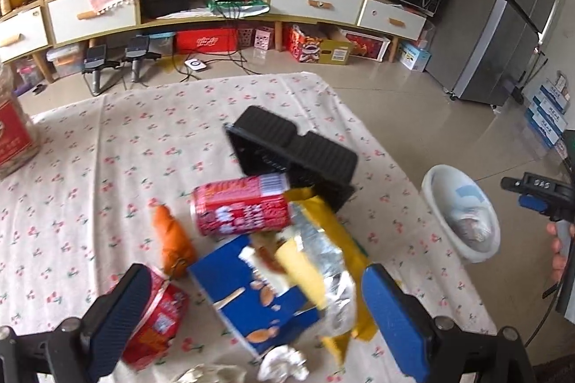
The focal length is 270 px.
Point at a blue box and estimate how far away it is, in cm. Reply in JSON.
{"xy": [250, 313], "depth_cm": 20.6}
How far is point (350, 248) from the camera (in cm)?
18.5
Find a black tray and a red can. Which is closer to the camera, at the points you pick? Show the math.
Black tray: at (294, 149), depth ≈ 20.0 cm
Red can: at (241, 205), depth ≈ 22.8 cm
Compare the depths: 20.0 < 22.8
Closer: black tray
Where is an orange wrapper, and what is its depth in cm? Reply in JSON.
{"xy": [174, 238], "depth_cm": 23.8}
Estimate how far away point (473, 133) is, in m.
1.112
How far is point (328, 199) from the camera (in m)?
0.221
